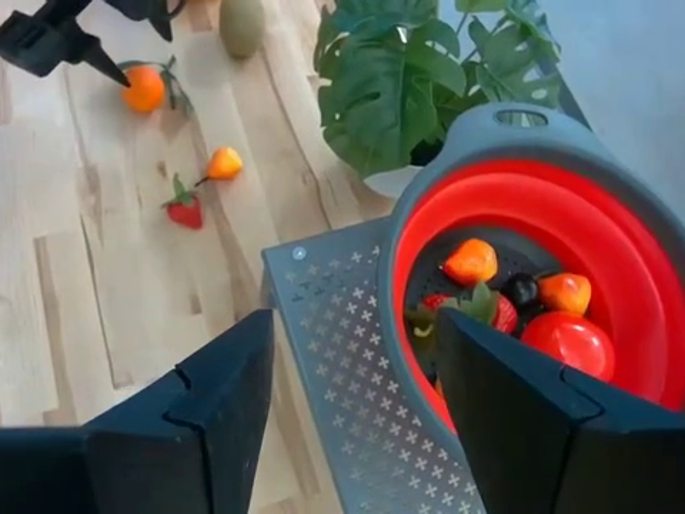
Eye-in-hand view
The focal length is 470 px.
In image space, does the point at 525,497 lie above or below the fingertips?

Below.

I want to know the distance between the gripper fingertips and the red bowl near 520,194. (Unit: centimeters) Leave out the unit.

23

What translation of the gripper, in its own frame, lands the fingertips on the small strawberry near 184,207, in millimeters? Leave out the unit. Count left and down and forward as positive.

(+137, +56, +324)

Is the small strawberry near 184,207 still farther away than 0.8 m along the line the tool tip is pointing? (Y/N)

N.

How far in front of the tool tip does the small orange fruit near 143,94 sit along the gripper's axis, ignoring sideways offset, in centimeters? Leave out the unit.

39

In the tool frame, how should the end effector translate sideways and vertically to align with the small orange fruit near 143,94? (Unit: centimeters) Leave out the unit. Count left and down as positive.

(+19, -4)

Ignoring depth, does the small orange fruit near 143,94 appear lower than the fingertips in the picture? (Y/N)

N.

